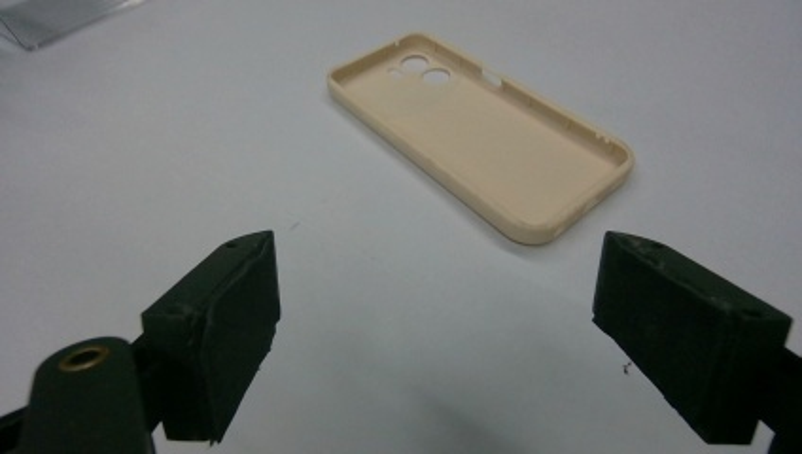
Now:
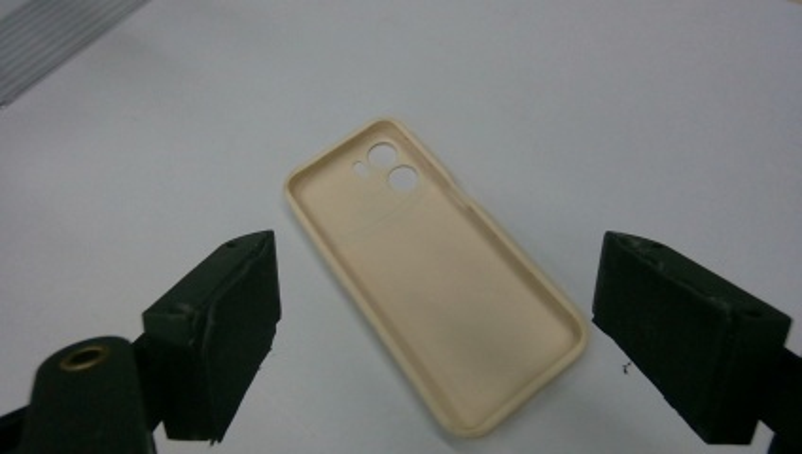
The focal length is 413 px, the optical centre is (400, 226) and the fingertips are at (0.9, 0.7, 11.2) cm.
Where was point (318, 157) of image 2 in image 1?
[359, 58]
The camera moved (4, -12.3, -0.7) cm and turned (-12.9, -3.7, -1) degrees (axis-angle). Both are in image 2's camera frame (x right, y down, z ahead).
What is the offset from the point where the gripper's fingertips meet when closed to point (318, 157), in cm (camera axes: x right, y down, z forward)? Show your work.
In image 1: (359, 58)
Lens distortion: small
Corrected for the turn = (359, 58) rotated by (12.9, 3.7, 1) degrees = (387, -63)
Shift in y = -63 - 157 = -220 px
Pixels from centre = -63 - 226 = -289 px
Depth = (focal length * move down - pixels from centre * move ahead) / shift = (413 * (-12.3) - (-289) * (-0.7)) / (-220) = (-5079.9 - 202.3) / (-220) = -5282.2 / (-220) = 24.0 cm
Right of the camera = (x - centre x) * depth / focal length = (318 - 400) * 24.0 / 413 = -4.8 cm
Down from the camera = (y - centre y) * depth / focal length = (157 - 226) * 24.0 / 413 = -4.0 cm
From the fingertips = (right, down, depth) - fingertips = (-4.8, -4.0, 24.0) - (0.9, 0.7, 11.2) = (-5.7, -4.7, 12.8) cm
Would the fingertips close on that exact spot? no
